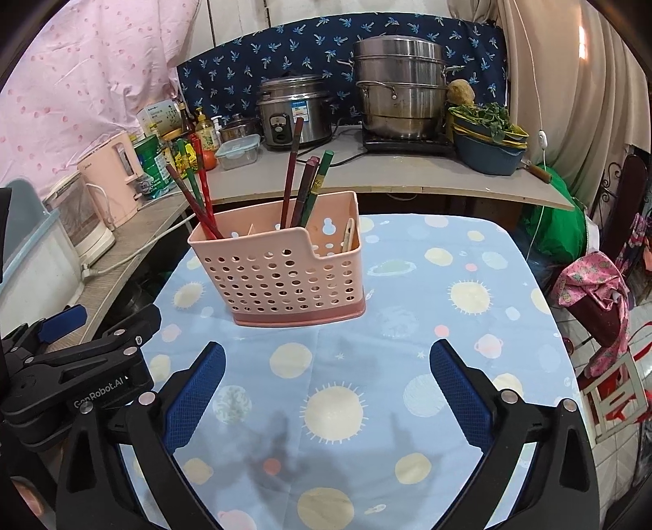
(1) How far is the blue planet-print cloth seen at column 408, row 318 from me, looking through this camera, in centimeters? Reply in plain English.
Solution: The blue planet-print cloth seen at column 408, row 318 is at a depth of 30.4 cm.
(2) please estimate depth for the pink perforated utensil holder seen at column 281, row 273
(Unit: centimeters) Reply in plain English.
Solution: In this image, the depth of the pink perforated utensil holder seen at column 281, row 273 is roughly 26.2 cm.
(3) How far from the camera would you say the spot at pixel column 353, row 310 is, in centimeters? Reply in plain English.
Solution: In this image, the depth of the spot at pixel column 353, row 310 is roughly 31.5 cm.
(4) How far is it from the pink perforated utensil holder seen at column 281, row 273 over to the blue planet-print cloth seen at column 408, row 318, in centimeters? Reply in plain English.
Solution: The real-world distance between the pink perforated utensil holder seen at column 281, row 273 and the blue planet-print cloth seen at column 408, row 318 is approximately 16.5 cm.
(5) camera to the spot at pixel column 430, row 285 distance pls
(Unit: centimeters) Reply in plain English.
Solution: The spot at pixel column 430, row 285 has a depth from the camera of 33.7 cm.
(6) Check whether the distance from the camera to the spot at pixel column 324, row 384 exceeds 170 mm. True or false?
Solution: True
